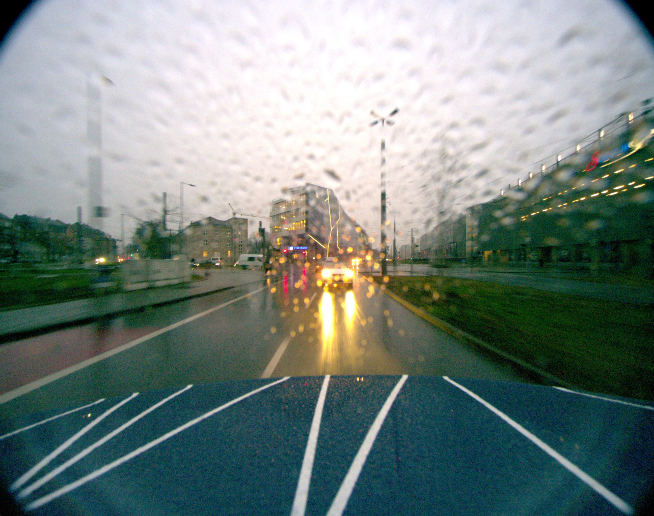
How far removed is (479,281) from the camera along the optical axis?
55.6ft

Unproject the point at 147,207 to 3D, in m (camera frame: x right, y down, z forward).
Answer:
(-11.90, -3.50, 15.10)

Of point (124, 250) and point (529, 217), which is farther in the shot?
point (529, 217)

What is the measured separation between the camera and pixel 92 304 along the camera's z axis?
8038 mm

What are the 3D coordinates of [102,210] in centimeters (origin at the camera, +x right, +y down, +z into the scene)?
(-879, -194, 894)

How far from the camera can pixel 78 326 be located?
5.89 meters

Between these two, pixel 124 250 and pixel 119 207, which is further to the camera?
pixel 124 250

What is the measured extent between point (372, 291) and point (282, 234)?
6354 cm

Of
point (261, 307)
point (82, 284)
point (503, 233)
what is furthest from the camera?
point (503, 233)

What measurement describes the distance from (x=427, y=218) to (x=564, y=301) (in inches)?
257

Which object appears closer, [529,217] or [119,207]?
[119,207]

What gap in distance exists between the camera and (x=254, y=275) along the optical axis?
74.9 feet

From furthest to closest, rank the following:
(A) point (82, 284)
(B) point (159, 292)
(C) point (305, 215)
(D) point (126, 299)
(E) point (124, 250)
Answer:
1. (C) point (305, 215)
2. (E) point (124, 250)
3. (A) point (82, 284)
4. (B) point (159, 292)
5. (D) point (126, 299)

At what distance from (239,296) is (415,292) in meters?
8.13

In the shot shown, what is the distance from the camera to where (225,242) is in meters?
78.6

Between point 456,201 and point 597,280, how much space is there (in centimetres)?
1932

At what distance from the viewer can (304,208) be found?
63.7 m

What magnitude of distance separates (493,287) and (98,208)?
18.2 metres

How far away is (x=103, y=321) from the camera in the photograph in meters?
6.41

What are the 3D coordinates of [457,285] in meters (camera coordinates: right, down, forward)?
(8.04, 1.54, 14.29)

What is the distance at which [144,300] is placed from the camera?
8.93 metres

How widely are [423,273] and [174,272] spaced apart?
23041 mm

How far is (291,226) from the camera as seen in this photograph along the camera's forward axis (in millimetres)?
68957
